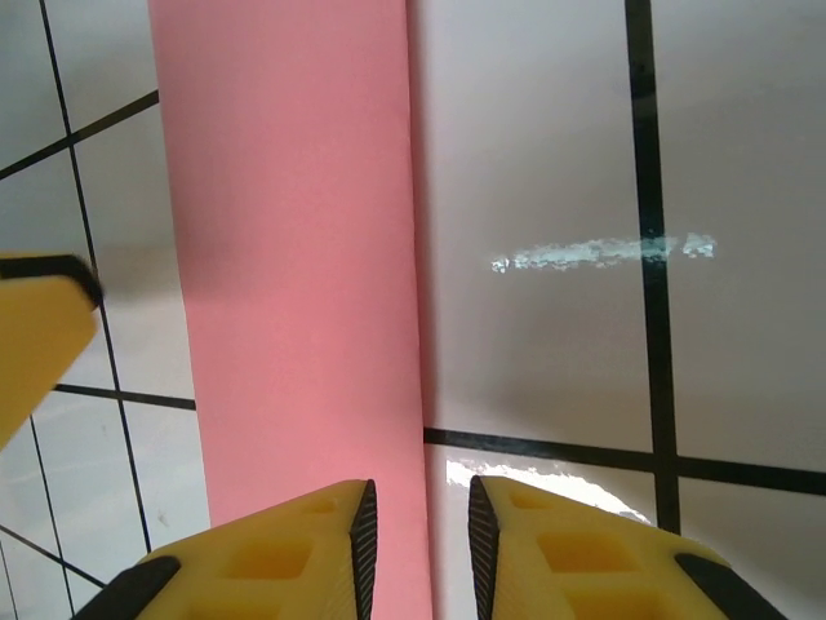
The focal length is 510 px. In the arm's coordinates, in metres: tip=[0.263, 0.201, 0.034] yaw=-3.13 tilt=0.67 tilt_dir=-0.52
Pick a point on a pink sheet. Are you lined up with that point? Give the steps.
Pink sheet: at (285, 100)
Where the gripper would land if lowered straight down: (484, 457)
Error right in the image ≈ -0.053 m
Error up in the image ≈ 0.084 m
Image right, in the arm's axes = (cos(yaw), sin(yaw)) = (cos(-3.13), sin(-3.13)) = (-1.000, -0.012)
Image up, in the arm's axes = (-sin(yaw), cos(yaw)) = (0.012, -1.000)
Move = error right × image right + error up × image up = -0.053 × (-1.000, -0.012) + 0.084 × (0.012, -1.000) = (0.054, -0.083) m
Goal = tip + move = (0.263, 0.201) + (0.054, -0.083) = (0.317, 0.118) m
Distance to move = √(0.054² + (-0.083)²) = 0.099 m
Lined up (within 0.02 m)? 0.099 ≥ 0.02, so no
